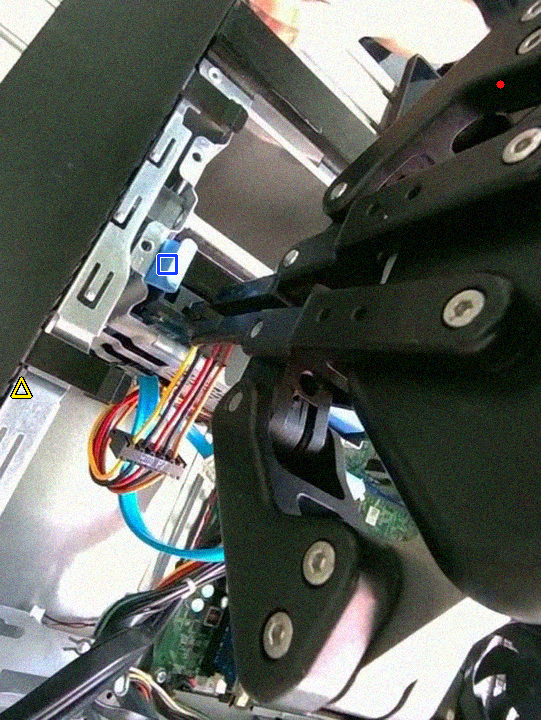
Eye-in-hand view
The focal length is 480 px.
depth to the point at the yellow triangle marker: 4.4 inches.
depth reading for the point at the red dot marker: 3.3 inches.
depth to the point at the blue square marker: 5.6 inches.
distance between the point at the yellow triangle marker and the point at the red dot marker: 4.6 inches.
